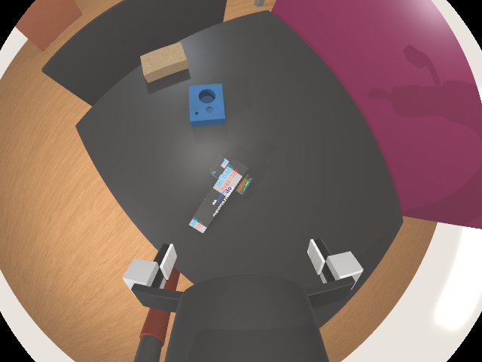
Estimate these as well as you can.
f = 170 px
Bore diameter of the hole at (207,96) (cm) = 3.9
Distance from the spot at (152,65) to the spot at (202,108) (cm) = 19.0
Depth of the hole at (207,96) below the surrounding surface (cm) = 3.6
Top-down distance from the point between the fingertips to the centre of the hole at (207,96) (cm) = 24.5
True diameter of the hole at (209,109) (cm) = 1.6
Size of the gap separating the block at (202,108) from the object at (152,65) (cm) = 8.4
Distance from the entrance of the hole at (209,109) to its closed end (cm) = 0.5
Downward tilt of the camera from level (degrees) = 79
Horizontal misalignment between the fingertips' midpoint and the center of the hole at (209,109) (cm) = 21.0
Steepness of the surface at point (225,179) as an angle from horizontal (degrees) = 13
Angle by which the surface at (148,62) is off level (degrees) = 0
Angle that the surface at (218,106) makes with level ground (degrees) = 0
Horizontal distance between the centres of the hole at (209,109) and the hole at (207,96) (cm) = 3.6
